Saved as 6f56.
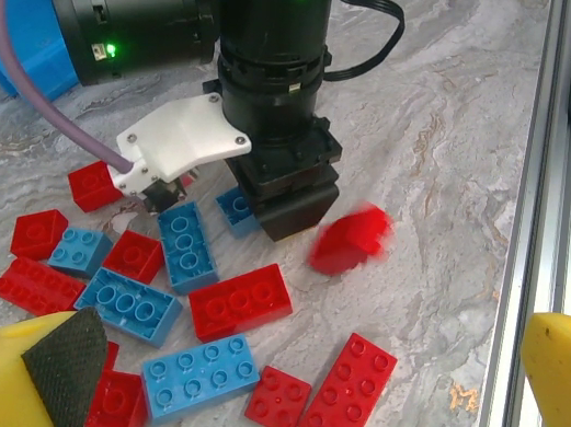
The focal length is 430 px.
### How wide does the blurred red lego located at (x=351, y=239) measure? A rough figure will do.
0.03 metres

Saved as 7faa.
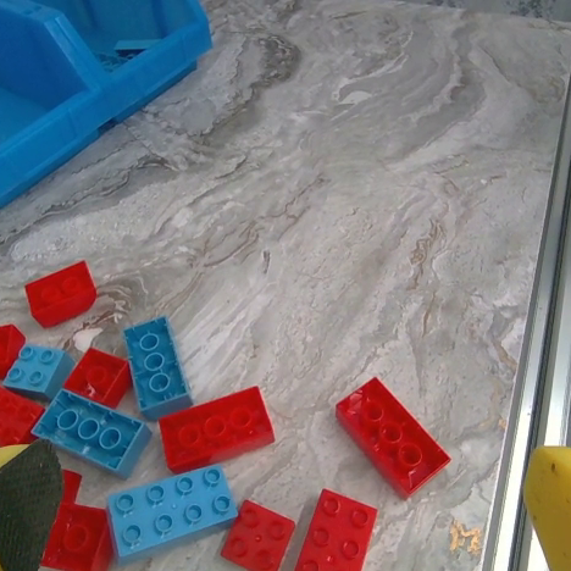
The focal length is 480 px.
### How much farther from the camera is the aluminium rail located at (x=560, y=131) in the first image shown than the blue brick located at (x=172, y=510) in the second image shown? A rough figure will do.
0.13 metres

